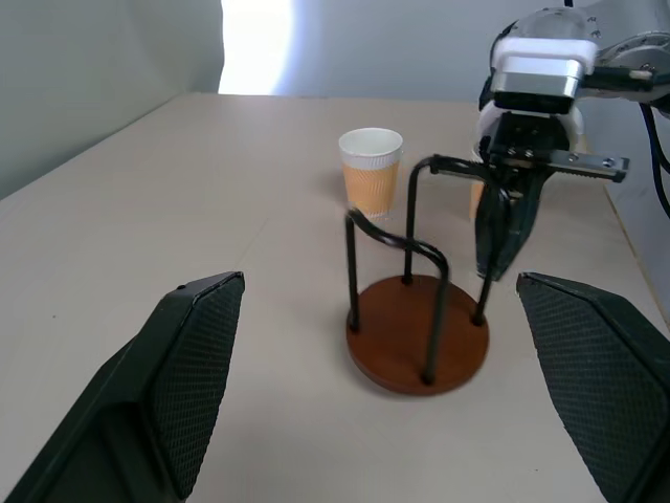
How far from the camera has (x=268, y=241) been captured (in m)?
0.441

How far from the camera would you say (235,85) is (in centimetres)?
93.6

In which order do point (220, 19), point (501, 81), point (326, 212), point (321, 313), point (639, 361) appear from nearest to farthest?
point (639, 361)
point (501, 81)
point (321, 313)
point (326, 212)
point (220, 19)

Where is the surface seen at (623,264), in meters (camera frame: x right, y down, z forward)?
(0.274, 0.011, 0.387)

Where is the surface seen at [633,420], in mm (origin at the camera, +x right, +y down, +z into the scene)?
(47, 27, 65)

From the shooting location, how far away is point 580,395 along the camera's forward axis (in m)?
0.079

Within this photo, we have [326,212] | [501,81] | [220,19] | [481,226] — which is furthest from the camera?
[220,19]

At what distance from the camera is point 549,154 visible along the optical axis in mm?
252

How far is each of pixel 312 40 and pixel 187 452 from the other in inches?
36.45

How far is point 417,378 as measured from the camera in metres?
0.284

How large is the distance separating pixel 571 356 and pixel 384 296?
0.873 feet

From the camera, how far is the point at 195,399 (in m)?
0.073

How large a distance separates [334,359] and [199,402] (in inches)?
9.91

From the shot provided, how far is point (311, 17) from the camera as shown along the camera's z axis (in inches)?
33.02

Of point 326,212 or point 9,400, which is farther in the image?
point 326,212

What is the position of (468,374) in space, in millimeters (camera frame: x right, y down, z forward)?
(92, 84, 284)

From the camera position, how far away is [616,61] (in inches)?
11.71

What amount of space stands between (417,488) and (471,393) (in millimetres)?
76

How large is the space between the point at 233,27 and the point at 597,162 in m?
0.850

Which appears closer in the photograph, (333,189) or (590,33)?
(590,33)

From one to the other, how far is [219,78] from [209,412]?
97.9cm

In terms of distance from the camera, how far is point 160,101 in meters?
0.798

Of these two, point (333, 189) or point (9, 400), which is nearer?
point (9, 400)
